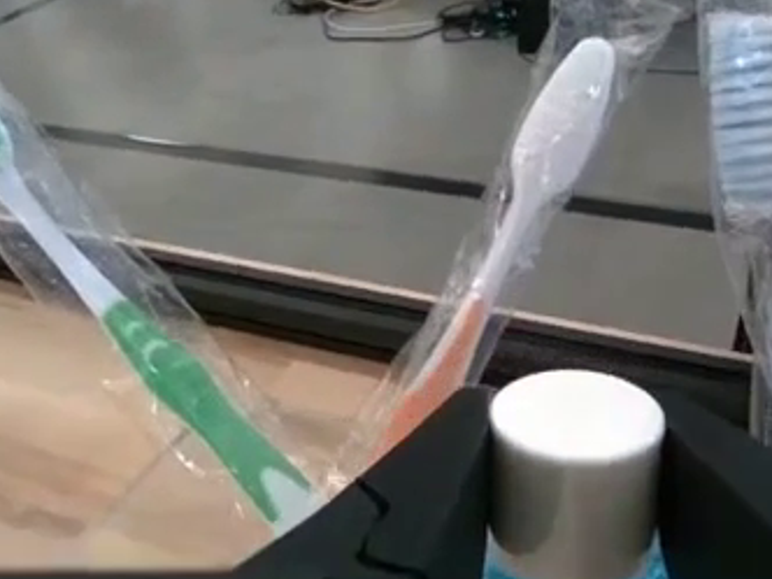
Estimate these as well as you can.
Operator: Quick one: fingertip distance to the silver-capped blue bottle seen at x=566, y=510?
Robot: Around 23 millimeters.
